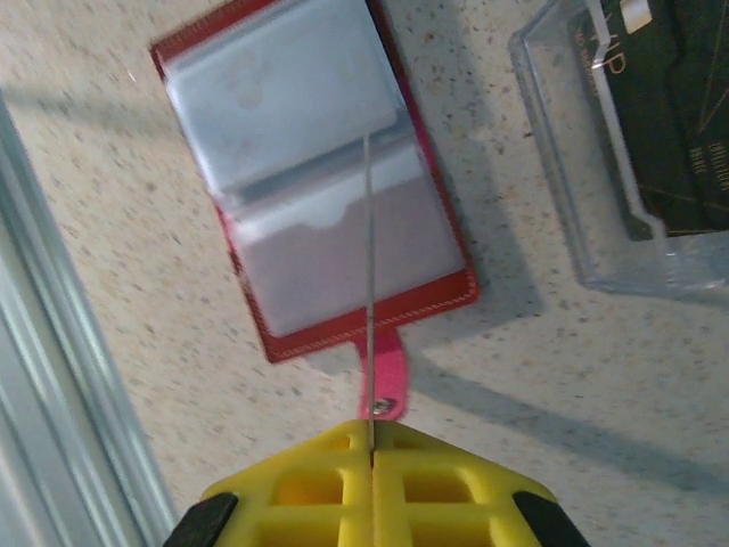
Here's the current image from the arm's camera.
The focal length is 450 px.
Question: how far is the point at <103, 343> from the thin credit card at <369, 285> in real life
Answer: ~6.2 in

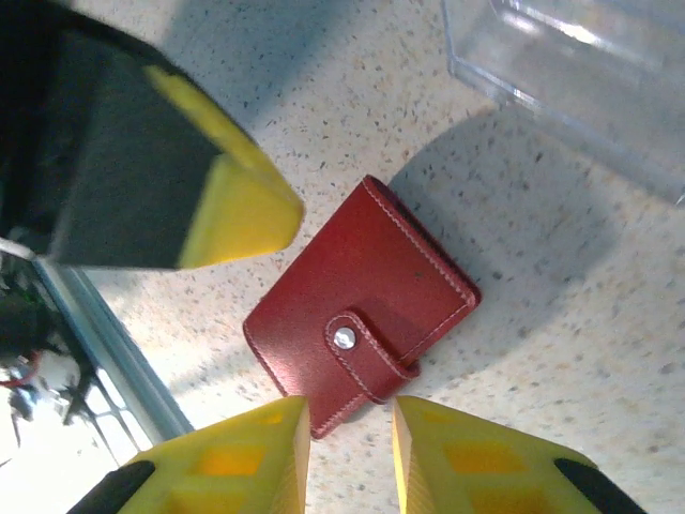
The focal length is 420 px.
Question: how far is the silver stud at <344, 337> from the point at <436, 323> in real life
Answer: ~1.6 in

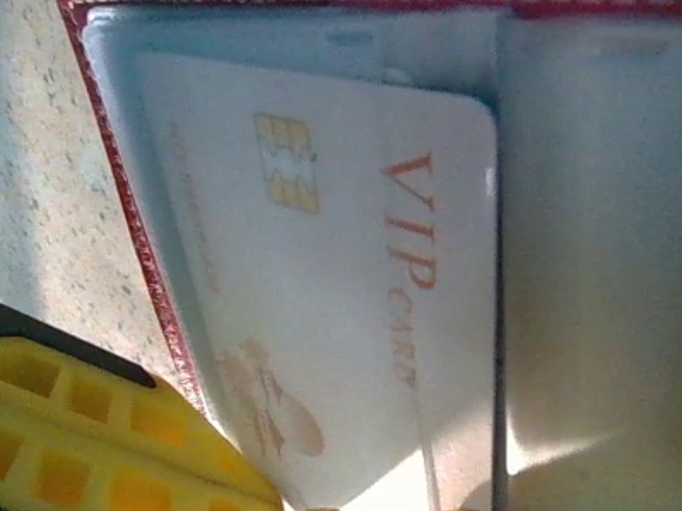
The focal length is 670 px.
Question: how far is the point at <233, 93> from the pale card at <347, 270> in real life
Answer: ~1.0 in

